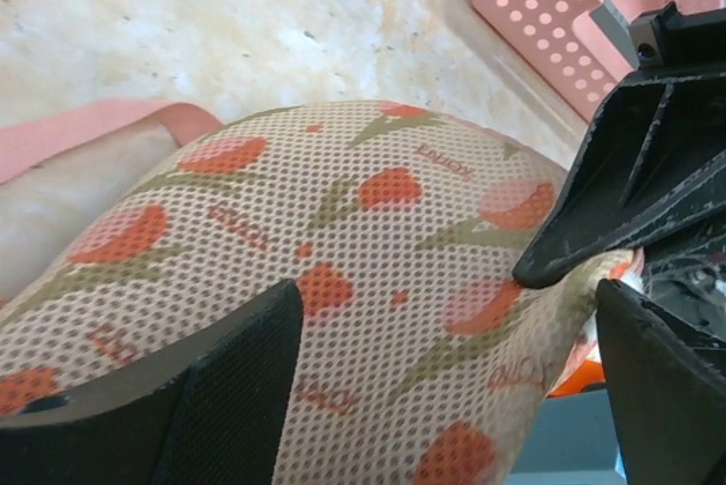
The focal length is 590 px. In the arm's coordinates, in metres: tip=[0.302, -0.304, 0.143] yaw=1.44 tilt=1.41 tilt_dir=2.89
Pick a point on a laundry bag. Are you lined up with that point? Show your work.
Laundry bag: at (381, 260)
Where the gripper would land, going straight down: (394, 322)
Gap right in the image ≈ 0.000 m
Gap up in the image ≈ 0.022 m
Image right, in the arm's axes = (cos(yaw), sin(yaw)) = (cos(1.44), sin(1.44)) = (0.130, 0.991)
Image up, in the arm's axes = (-sin(yaw), cos(yaw)) = (-0.991, 0.130)
Move = gap right × image right + gap up × image up = 0.000 × (0.130, 0.991) + 0.022 × (-0.991, 0.130) = (-0.022, 0.003) m
New position = tip + move = (0.302, -0.304) + (-0.022, 0.003) = (0.280, -0.301) m
Length of the move = √((-0.022)² + 0.003²) = 0.022 m
Lined up (within 0.02 m)? 0.022 ≥ 0.02, so no
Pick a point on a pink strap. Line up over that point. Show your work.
Pink strap: at (4, 150)
Where the gripper would land, going straight down: (394, 322)
Gap right in the image ≈ -0.111 m
Gap up in the image ≈ 0.067 m
Image right, in the arm's axes = (cos(yaw), sin(yaw)) = (cos(1.44), sin(1.44)) = (0.130, 0.991)
Image up, in the arm's axes = (-sin(yaw), cos(yaw)) = (-0.991, 0.130)
Move = gap right × image right + gap up × image up = -0.111 × (0.130, 0.991) + 0.067 × (-0.991, 0.130) = (-0.081, -0.101) m
New position = tip + move = (0.302, -0.304) + (-0.081, -0.101) = (0.221, -0.405) m
Length of the move = √((-0.081)² + (-0.101)²) = 0.129 m
Already lined up (within 0.02 m)? 0.129 ≥ 0.02, so no
